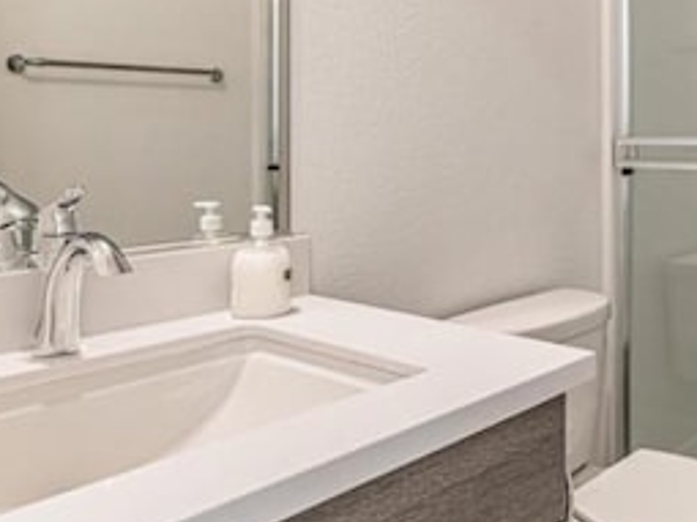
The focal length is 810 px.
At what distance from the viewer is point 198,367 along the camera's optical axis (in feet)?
3.70

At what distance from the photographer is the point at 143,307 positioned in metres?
1.20

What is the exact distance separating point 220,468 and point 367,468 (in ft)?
0.39

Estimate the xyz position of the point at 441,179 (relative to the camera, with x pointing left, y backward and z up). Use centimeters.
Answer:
(-18, -155, 16)

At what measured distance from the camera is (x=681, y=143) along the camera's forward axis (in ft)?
6.14

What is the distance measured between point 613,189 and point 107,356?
4.32ft

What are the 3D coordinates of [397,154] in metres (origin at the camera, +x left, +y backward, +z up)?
(-0.09, -1.47, 0.19)

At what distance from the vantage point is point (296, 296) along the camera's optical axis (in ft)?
4.38

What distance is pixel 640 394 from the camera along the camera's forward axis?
205 cm

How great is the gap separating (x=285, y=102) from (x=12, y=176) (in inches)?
15.3

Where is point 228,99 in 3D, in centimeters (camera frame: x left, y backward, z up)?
(17, -130, 25)

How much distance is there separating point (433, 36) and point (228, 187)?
1.59 ft

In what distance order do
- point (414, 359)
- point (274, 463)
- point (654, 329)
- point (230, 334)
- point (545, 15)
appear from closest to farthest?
point (274, 463) → point (414, 359) → point (230, 334) → point (545, 15) → point (654, 329)

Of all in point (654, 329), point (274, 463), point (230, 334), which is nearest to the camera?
point (274, 463)

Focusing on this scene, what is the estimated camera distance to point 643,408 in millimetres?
2050

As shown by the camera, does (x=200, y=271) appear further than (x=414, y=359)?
Yes

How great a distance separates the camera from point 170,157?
1.25m

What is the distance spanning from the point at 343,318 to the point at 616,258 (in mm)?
1045

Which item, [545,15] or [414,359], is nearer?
[414,359]

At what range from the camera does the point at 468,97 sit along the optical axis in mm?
1576

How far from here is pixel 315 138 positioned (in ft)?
4.45

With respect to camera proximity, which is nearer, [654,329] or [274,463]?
[274,463]

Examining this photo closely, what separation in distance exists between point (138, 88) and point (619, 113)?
1198mm
